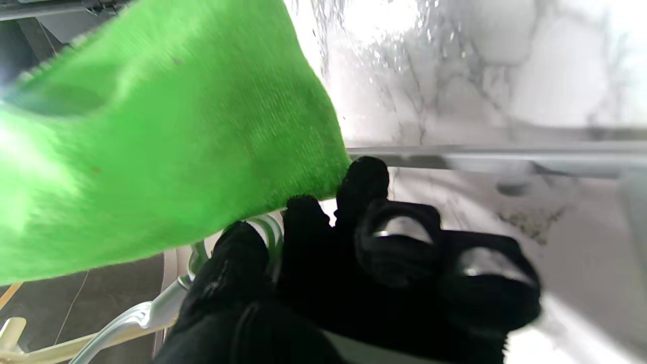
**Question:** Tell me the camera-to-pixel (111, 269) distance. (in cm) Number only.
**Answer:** 65.3

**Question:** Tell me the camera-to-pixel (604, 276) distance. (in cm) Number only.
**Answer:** 9.9

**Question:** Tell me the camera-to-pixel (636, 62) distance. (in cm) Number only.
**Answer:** 7.6

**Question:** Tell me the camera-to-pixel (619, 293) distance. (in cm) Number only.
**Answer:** 9.6

